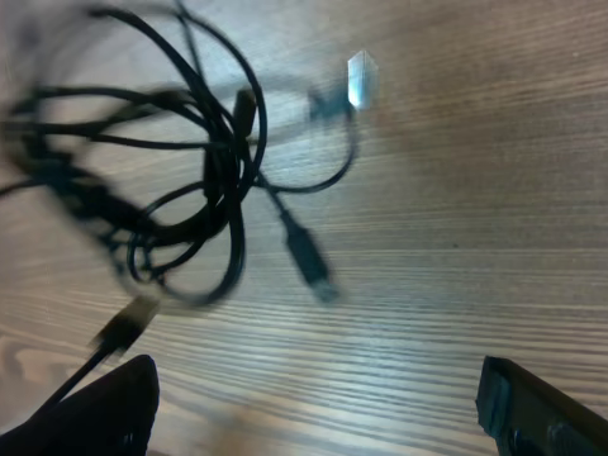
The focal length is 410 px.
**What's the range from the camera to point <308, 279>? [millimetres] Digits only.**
323

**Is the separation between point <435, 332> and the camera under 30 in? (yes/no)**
Yes

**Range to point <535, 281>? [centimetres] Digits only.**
23.9

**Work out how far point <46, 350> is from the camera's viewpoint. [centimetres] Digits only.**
58.2

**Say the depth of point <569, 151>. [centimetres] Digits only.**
21.2

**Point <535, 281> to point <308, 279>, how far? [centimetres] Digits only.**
15.9

